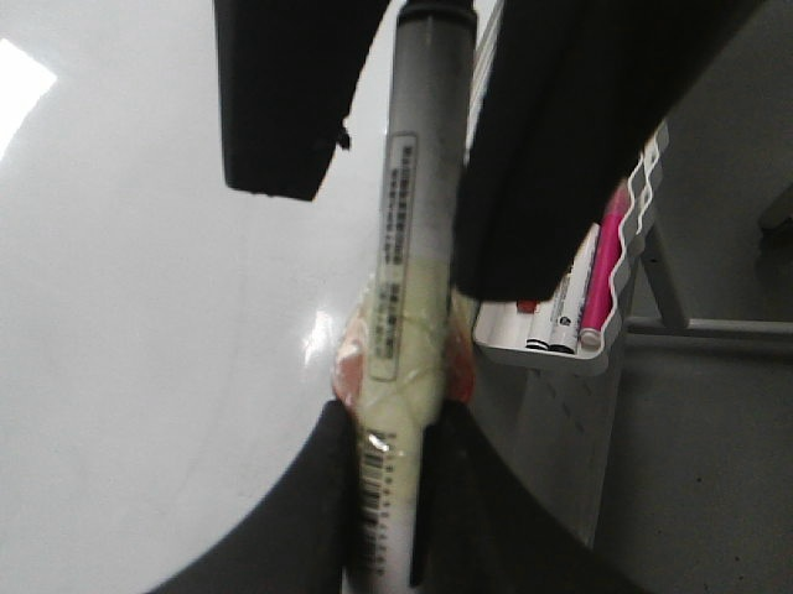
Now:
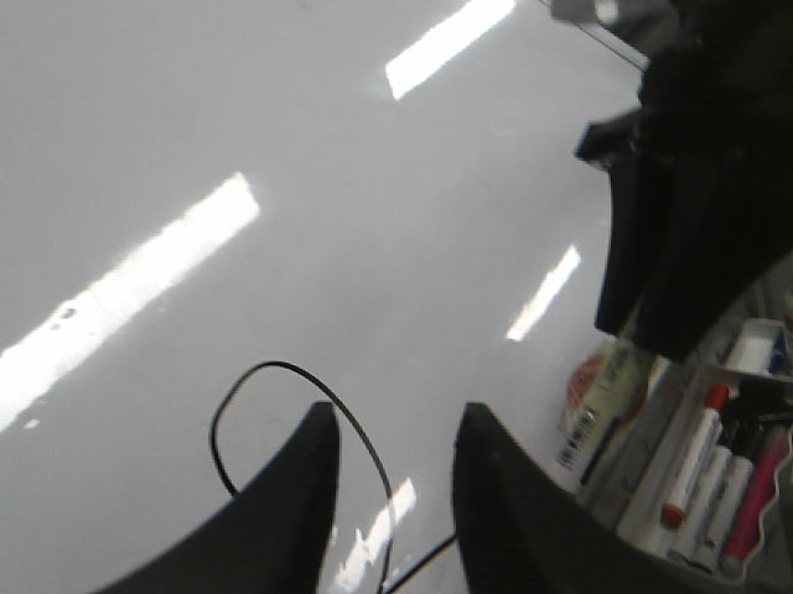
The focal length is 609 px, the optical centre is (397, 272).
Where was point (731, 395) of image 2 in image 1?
hidden
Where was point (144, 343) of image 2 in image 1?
out of view
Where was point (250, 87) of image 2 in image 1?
out of view
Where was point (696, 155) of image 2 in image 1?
out of view
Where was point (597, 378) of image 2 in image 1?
moved
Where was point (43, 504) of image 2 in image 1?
out of view
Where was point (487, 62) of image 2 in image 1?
out of view
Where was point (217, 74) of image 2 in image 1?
out of view
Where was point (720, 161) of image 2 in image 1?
out of view
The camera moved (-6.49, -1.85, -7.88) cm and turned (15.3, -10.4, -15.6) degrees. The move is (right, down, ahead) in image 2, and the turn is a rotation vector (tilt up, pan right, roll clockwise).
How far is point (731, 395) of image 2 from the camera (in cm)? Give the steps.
Same point in image 1: hidden, so can't triangulate
Depth ≈ 52.6 cm
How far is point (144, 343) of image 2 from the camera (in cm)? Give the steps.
Same point in image 1: out of view, so can't triangulate
Depth ≈ 29.4 cm
